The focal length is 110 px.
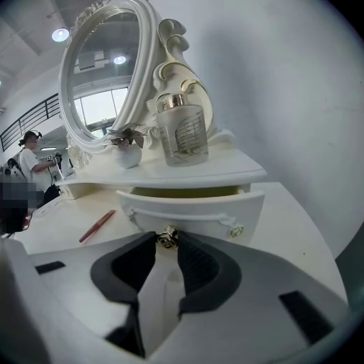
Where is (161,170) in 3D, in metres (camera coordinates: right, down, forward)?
(-0.028, -0.015, 0.147)

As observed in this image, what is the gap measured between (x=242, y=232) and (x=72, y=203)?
511 mm

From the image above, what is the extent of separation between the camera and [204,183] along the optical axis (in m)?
0.102

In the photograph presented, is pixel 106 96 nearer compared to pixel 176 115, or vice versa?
pixel 176 115

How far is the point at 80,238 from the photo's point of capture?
14.1 cm

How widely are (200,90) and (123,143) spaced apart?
172 millimetres

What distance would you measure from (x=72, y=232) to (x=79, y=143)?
35.6 centimetres

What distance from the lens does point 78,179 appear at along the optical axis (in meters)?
0.240

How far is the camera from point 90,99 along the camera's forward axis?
6.500 ft

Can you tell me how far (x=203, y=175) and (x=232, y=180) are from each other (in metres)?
0.028

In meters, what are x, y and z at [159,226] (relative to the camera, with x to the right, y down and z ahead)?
(-0.025, 0.050, 0.113)

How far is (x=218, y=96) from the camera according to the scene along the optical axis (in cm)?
38.4

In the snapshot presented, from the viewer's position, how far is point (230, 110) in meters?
0.376

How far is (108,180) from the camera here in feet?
0.551

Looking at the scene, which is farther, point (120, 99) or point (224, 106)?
point (120, 99)

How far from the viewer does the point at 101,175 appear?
215 mm

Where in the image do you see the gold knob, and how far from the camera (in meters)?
(168, 239), 0.100 meters

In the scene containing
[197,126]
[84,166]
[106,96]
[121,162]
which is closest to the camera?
[197,126]
